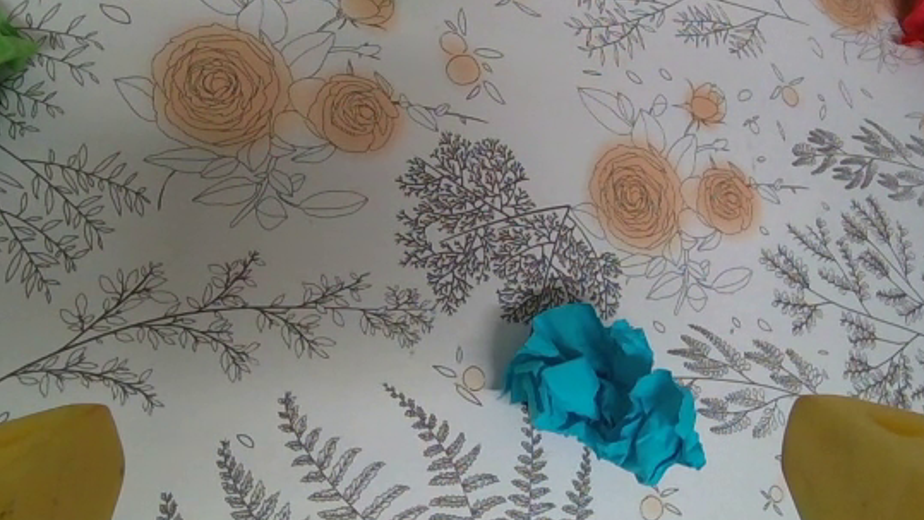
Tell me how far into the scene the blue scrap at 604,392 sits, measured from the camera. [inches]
8.2
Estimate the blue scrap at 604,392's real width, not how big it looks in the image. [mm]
38
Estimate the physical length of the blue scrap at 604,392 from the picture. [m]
0.055
